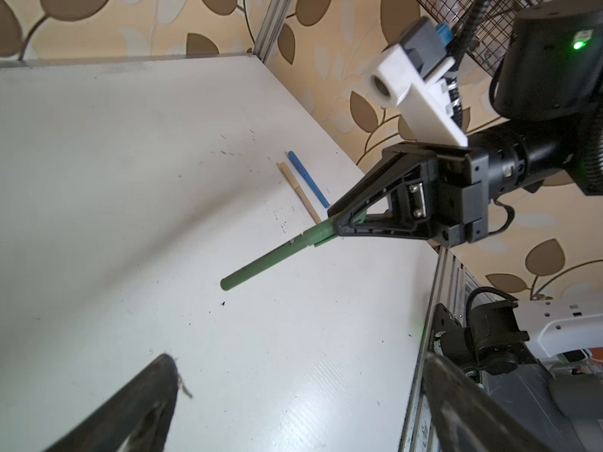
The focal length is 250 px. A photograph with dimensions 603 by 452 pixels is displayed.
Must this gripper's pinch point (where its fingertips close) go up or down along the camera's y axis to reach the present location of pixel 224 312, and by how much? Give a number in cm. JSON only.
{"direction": "down", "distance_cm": 5.0}

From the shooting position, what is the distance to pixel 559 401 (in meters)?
0.585

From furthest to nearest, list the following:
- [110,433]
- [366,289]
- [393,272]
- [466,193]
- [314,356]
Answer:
[393,272] → [366,289] → [314,356] → [466,193] → [110,433]

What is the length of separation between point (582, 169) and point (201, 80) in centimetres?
58.1

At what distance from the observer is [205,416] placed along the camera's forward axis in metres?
0.257

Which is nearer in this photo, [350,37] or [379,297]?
[379,297]

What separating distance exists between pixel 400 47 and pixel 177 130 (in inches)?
14.70

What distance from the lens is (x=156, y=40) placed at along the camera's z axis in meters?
0.481

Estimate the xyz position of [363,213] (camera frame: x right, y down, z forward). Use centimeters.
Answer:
(5.2, -1.0, 21.2)

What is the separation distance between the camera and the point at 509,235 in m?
0.616

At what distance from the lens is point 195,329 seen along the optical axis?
29.0 centimetres

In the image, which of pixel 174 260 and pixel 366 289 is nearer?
pixel 174 260

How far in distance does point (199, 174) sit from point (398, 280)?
1.391 feet

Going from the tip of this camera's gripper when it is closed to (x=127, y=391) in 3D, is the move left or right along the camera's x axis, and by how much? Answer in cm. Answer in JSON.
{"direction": "left", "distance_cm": 4.9}

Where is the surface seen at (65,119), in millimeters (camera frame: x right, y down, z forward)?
(-310, -131, 332)

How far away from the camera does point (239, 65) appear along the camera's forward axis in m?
0.617

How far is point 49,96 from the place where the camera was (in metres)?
0.337

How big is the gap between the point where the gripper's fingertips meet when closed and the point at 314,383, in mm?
276

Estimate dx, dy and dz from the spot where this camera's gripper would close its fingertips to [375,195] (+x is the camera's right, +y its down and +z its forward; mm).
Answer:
(59, -73, 106)

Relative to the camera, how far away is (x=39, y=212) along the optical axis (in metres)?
0.269

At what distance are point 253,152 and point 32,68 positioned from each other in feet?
1.041

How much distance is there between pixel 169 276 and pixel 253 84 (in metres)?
0.483

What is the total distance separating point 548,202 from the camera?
0.548 meters

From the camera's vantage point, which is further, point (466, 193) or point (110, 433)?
point (466, 193)

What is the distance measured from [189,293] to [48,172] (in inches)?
8.11

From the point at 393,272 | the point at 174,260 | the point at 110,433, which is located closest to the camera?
the point at 110,433

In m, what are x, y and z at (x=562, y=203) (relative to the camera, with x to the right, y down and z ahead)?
(0.560, -0.044, 0.537)
